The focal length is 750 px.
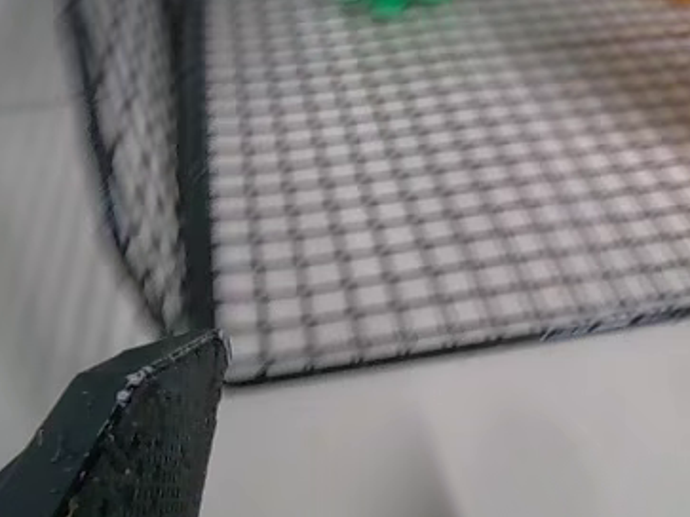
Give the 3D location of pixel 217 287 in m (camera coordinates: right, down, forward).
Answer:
(-0.037, 0.009, 0.229)

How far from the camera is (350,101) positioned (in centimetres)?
30.0

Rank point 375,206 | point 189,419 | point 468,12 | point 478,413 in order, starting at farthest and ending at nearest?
point 468,12
point 375,206
point 478,413
point 189,419

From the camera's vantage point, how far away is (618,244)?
0.763 ft

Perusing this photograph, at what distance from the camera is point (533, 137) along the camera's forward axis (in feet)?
0.908

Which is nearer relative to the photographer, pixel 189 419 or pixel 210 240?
pixel 189 419

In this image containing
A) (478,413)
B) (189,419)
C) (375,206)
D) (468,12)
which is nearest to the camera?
(189,419)

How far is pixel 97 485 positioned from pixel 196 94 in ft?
0.860

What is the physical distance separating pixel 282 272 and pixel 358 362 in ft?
0.144

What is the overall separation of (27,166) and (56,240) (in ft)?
0.157

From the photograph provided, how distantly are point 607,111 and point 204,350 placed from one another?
0.232 meters

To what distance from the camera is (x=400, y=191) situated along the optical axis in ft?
0.845

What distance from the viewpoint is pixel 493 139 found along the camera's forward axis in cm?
27.7

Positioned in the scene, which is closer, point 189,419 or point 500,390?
point 189,419

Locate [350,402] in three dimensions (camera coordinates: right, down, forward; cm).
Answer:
(0.2, 3.7, 19.2)

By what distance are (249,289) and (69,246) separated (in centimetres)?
6.3

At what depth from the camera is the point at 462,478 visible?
172 mm

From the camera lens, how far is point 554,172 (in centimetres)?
26.1

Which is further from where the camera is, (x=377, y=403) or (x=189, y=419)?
(x=377, y=403)

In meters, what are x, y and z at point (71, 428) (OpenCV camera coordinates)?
(-0.025, 0.016, 0.071)

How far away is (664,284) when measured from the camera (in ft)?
0.716

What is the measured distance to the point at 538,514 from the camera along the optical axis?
0.537 feet

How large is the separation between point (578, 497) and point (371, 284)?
8.9cm
